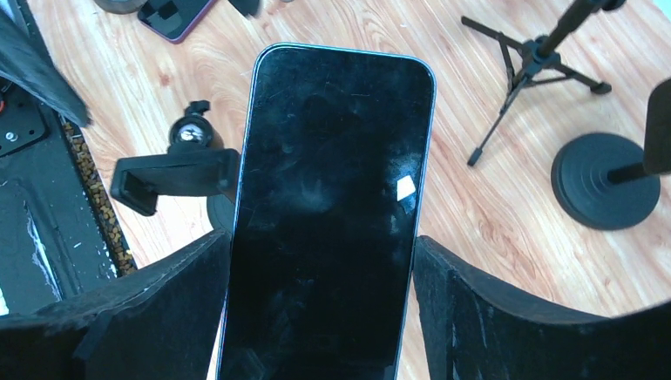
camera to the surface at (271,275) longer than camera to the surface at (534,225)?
No

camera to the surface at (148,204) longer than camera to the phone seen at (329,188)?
Yes

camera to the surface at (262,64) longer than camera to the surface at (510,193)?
No

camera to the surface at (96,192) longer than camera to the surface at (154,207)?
Yes

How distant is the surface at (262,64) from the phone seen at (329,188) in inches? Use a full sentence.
Measured point to point, the phone seen at (329,188) and the surface at (262,64) are 2.1 inches apart.

